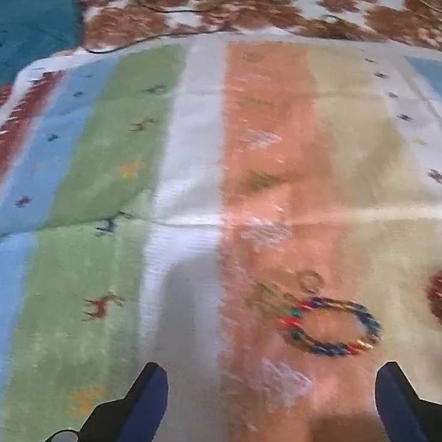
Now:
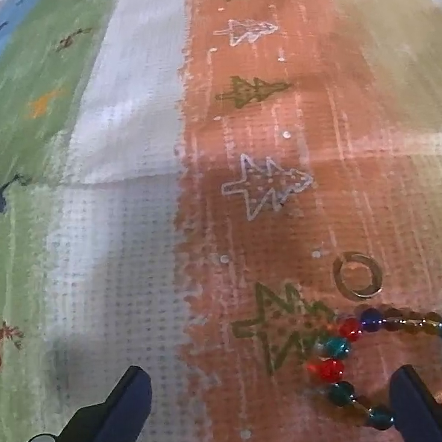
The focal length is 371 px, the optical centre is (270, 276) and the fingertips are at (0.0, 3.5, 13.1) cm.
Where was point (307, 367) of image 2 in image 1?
[281, 321]
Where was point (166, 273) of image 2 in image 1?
[211, 273]
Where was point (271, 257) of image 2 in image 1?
[266, 270]
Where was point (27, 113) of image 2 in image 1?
[118, 173]
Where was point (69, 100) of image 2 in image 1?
[148, 170]
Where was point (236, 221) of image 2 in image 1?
[248, 251]
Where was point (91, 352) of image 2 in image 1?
[167, 309]
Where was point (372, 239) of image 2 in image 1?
[321, 264]
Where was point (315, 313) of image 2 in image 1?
[286, 297]
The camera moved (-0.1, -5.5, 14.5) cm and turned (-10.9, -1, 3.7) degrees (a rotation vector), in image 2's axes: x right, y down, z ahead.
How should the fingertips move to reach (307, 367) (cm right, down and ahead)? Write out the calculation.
Match in image 1: (281, 321)
Lens distortion: small
Without the rotation = (281, 321) rotated by (10.9, 1, -3.7) degrees = (288, 249)
Parallax in y = 249 - 367 = -118 px
Pixels from centre = 249 - 276 = -27 px
Depth = (focal length * move down - pixels from centre * move ahead) / parallax = (371 * (-5.5) - (-27) * 14.5) / (-118) = (-2040.5 - (-391.5)) / (-118) = -1649 / (-118) = 14.0 cm
Right of the camera = (x - centre x) * depth / focal length = (307 - 270) * 14.0 / 371 = 1.4 cm
Down from the camera = (y - centre y) * depth / focal length = (367 - 276) * 14.0 / 371 = 3.4 cm
Offset = (right, down, depth) - fingertips = (1.4, 3.4, 14.0) - (0.0, 3.5, 13.1) = (1.4, -0.1, 0.9) cm
Between the fingers? maybe
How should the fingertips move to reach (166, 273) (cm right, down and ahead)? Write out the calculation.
Match in image 1: (211, 273)
Lens distortion: small
Without the rotation = (211, 273) rotated by (10.9, 1, -3.7) degrees = (214, 205)
Parallax in y = 205 - 273 = -68 px
Pixels from centre = 205 - 276 = -71 px
Depth = (focal length * move down - pixels from centre * move ahead) / parallax = (371 * (-5.5) - (-71) * 14.5) / (-68) = (-2040.5 - (-1029.5)) / (-68) = -1011 / (-68) = 14.9 cm
Right of the camera = (x - centre x) * depth / focal length = (166 - 270) * 14.9 / 371 = -4.2 cm
Down from the camera = (y - centre y) * depth / focal length = (273 - 276) * 14.9 / 371 = -0.1 cm
Offset = (right, down, depth) - fingertips = (-4.2, -0.1, 14.9) - (0.0, 3.5, 13.1) = (-4.2, -3.6, 1.8) cm
Between the fingers? no
